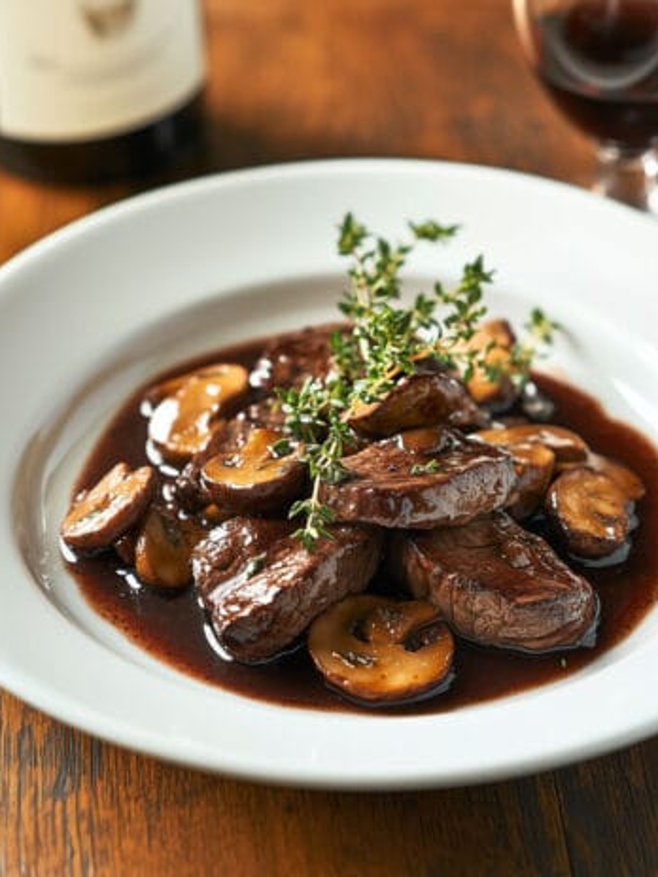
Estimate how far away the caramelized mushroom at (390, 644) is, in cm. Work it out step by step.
Edge pixels: (307, 649), (456, 649)
True span: about 3.3 cm
Span in pixels = 456 - 307 = 149 px
Focal length: about 2330 px
Depth = focal length * true span / span in pixels = 2330 * 3.3 / 149 = 51.6 cm
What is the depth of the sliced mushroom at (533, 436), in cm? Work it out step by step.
Edge pixels: (482, 430), (587, 459)
True span: about 2.6 cm
Span in pixels = sqrt((587 - 482)^2 + (459 - 430)^2) = 109 px
Depth = focal length * true span / span in pixels = 2330 * 2.6 / 109 = 55.6 cm
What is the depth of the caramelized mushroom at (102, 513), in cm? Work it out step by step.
Edge pixels: (65, 546), (154, 470)
True span: about 2.7 cm
Span in pixels = sqrt((154 - 65)^2 + (546 - 470)^2) = 117 px
Depth = focal length * true span / span in pixels = 2330 * 2.7 / 117 = 53.8 cm
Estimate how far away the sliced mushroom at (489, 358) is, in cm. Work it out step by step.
Edge pixels: (491, 318), (491, 410)
True span: about 2.3 cm
Span in pixels = 410 - 318 = 92 px
Depth = focal length * true span / span in pixels = 2330 * 2.3 / 92 = 58.2 cm
